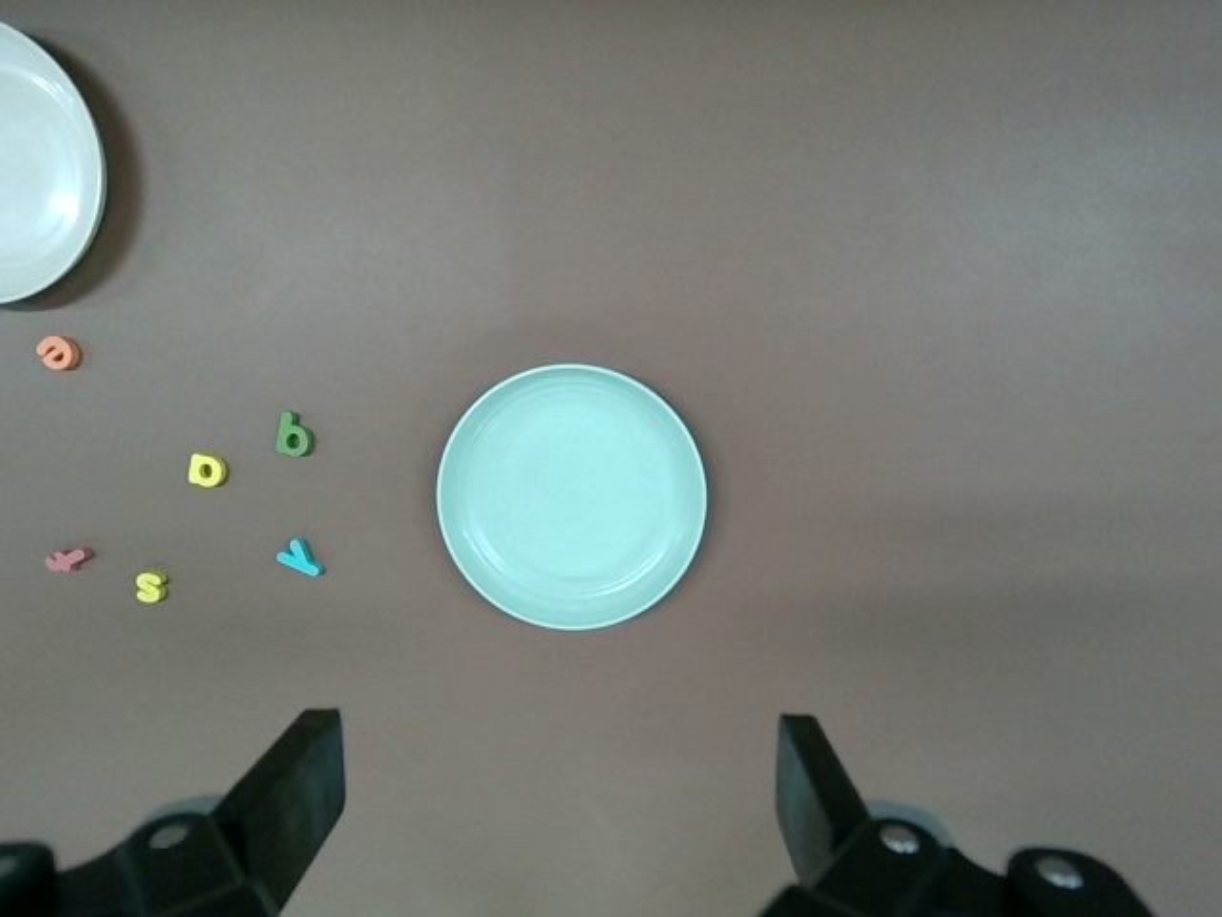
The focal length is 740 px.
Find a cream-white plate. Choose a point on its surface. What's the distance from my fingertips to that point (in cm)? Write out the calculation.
Where the fingertips would meet: at (567, 730), depth ≈ 16.4 cm
Cream-white plate: at (39, 163), depth ≈ 53.5 cm
Ahead = object depth - fingertip depth = 53.5 - 16.4 = 37.1 cm
Right of the fingertips ≈ -41.1 cm
Down from the fingertips ≈ -27.8 cm
Straight-line distance = √(ahead² + right² + down²) = √(37.1² + (-41.1)² + (-27.8)²) = 62.0 cm
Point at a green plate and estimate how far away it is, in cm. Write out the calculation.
Position in the image: (571, 497)
Edge pixels: (436, 496), (707, 496)
Span in the image = 707 - 436 = 271 px
Actual span ≈ 19.9 cm
Distance from the camera = focal length · actual span / span in the image = 740 · 19.9 / 271 = 54.3 cm
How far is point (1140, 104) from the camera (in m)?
0.510
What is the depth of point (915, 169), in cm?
52.3
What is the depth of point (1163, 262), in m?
0.524
